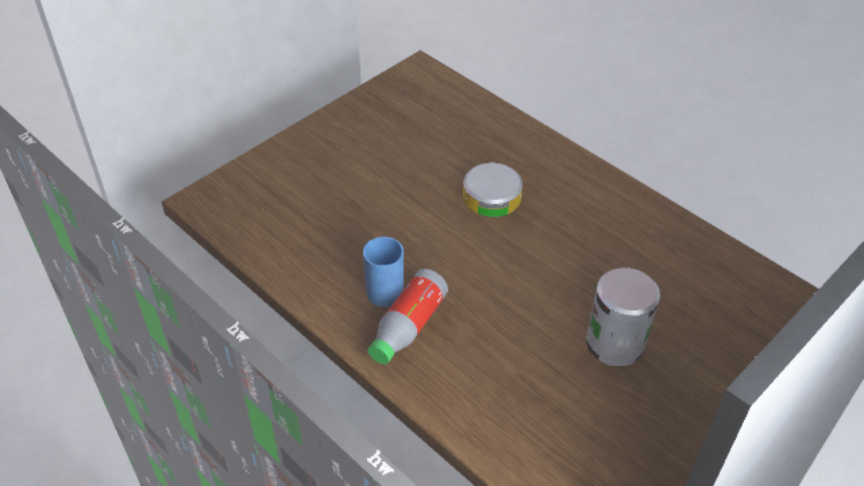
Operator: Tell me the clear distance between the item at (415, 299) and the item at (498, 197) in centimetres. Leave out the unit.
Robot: 16
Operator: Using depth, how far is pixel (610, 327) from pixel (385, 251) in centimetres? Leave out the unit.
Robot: 31
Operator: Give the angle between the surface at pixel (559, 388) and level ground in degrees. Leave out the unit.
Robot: 0
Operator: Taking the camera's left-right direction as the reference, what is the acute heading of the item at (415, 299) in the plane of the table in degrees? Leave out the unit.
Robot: 61
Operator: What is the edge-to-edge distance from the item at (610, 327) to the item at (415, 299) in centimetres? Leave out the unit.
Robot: 19
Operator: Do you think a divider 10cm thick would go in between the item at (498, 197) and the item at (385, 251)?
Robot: yes
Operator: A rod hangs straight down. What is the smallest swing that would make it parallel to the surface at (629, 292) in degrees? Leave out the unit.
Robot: 90
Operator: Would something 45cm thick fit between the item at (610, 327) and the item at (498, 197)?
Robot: no
